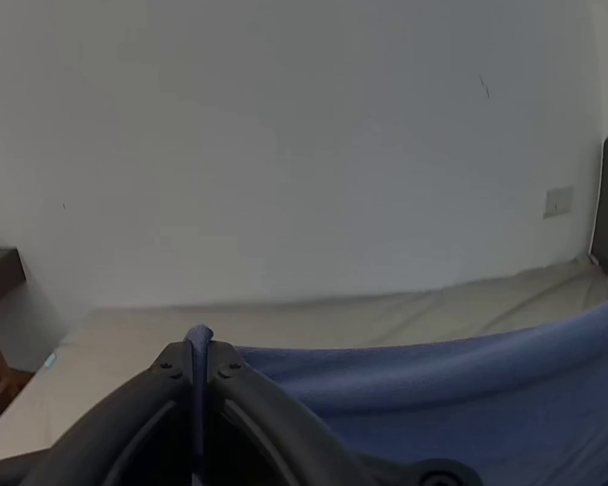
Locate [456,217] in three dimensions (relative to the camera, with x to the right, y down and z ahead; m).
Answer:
(0.499, -0.067, 1.072)

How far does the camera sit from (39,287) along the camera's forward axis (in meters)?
0.994

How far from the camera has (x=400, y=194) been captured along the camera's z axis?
1.019 metres

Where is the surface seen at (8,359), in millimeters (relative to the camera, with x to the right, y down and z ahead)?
(-1279, 602, 1112)

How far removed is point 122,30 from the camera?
2.433 ft

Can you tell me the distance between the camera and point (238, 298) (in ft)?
3.539

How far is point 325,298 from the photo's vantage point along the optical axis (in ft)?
3.651

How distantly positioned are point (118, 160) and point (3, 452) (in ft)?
2.768

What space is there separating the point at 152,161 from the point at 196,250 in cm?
30.1

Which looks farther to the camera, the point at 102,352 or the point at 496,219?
the point at 496,219

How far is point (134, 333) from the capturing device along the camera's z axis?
920 millimetres

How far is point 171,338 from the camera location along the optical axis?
0.912 meters

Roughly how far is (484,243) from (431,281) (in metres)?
0.227

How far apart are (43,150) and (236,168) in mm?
628

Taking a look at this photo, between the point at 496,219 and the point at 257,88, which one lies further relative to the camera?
the point at 496,219

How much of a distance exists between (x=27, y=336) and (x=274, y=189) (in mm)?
1177

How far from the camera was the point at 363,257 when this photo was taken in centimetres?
107.6

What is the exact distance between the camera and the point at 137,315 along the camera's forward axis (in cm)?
101.2

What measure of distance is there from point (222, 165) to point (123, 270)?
1.576 ft

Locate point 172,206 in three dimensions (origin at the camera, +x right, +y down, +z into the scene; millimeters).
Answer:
(-381, -104, 946)

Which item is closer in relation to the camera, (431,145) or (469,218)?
(431,145)
